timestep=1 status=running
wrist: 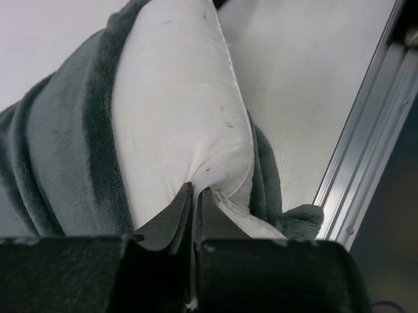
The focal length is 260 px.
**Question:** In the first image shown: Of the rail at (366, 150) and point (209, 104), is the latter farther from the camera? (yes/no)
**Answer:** no

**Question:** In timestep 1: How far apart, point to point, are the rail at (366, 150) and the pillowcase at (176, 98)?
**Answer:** 38.9 centimeters

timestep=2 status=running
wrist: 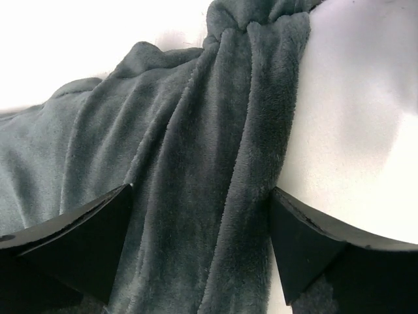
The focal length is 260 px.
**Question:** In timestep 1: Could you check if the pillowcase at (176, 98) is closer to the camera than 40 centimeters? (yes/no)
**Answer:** yes

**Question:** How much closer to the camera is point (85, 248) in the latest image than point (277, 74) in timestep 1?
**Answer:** 37.6 centimeters

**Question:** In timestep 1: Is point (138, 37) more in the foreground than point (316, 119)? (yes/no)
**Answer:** yes

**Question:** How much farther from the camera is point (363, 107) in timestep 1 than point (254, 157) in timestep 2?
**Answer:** 29.6 centimeters

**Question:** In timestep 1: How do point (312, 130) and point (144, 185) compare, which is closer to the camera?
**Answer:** point (144, 185)

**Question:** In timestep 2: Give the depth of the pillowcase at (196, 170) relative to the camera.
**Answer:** 16.1 centimeters

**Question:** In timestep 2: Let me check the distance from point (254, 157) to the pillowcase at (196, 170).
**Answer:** 4.0 centimeters

